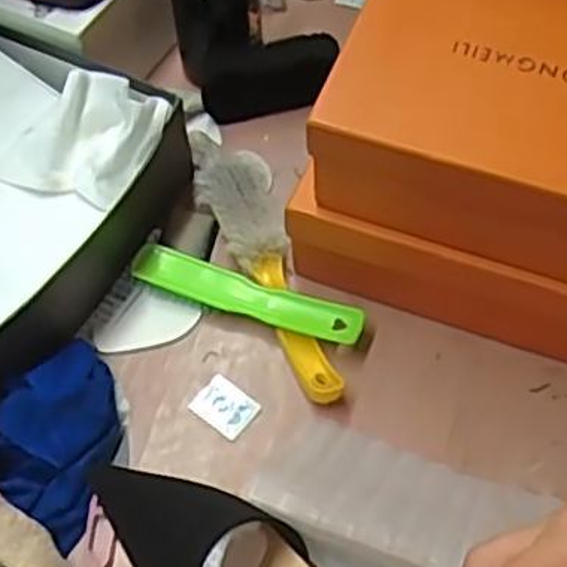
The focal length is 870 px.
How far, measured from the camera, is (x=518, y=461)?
618 millimetres

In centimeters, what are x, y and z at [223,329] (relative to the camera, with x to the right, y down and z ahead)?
(-4.8, 3.6, 69.4)

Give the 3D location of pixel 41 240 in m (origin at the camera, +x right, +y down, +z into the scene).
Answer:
(-0.192, -0.034, 0.685)

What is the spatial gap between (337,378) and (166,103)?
9.60 inches

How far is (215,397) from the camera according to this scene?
652mm

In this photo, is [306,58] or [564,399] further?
[306,58]

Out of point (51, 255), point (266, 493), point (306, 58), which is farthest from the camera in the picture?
point (306, 58)

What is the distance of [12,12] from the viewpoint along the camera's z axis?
72.2cm

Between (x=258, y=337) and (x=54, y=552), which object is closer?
(x=54, y=552)

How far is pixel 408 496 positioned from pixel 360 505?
0.045 metres

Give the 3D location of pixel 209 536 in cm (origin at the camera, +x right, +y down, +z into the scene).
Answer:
(-4.1, 14.1, 48.4)

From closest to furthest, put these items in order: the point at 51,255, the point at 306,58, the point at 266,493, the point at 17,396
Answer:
the point at 266,493
the point at 17,396
the point at 51,255
the point at 306,58

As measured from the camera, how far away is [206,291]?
67.7 centimetres

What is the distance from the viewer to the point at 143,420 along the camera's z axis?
647 mm

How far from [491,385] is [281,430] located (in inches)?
6.28

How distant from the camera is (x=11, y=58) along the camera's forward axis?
2.397 ft

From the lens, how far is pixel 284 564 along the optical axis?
0.506 m

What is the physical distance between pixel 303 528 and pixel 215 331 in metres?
0.213

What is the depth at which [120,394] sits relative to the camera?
2.152ft

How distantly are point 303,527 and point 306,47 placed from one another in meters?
0.443

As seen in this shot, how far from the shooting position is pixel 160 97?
661 mm

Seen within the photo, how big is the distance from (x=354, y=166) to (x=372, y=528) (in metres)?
0.230
